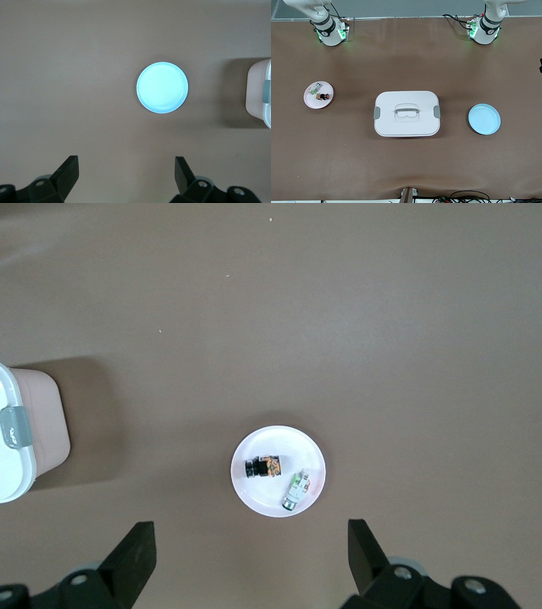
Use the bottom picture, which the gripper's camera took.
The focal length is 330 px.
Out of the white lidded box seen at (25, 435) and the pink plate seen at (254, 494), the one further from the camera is the pink plate.
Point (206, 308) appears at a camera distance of 0.628 m.
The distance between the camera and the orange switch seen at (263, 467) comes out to 0.630 m.
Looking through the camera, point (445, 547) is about 0.659 m away.
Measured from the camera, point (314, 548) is 0.671 m away.
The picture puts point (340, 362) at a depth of 0.628 m.
